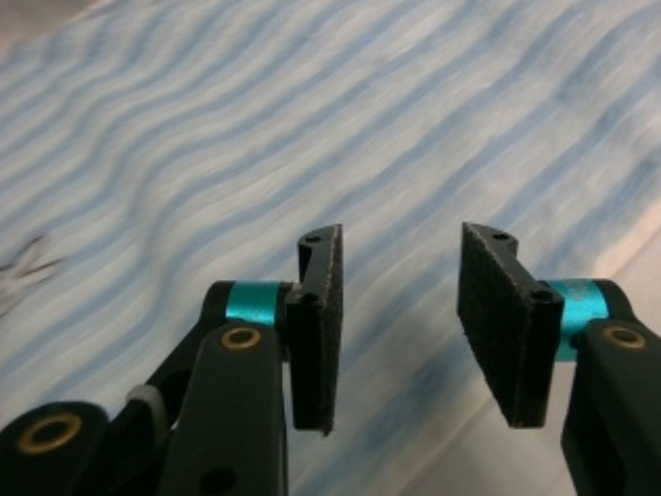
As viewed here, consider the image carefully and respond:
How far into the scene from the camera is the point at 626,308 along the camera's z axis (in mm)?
69

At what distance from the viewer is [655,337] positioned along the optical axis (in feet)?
0.201

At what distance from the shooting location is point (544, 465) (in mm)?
99

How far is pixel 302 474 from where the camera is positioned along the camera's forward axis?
0.109 meters

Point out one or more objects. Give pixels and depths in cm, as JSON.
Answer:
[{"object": "rabbit motif", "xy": [1, 283], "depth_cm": 15.8}]

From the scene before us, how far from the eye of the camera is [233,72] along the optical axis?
0.188m

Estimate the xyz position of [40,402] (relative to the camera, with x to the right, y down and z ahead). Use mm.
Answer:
(-82, 44, 132)

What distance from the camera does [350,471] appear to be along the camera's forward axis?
107mm

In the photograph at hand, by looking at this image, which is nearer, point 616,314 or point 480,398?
point 616,314

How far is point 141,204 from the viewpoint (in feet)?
0.535

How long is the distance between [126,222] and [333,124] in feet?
0.261

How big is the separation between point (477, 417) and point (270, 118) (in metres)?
0.123

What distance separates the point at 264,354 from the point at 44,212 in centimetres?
14.5

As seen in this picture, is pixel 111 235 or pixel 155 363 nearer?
pixel 155 363

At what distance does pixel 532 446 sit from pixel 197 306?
0.097 meters

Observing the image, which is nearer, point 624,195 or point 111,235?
point 624,195

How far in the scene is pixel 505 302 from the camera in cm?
7.4

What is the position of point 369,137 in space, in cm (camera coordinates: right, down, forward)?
(1.3, -3.8, 15.6)
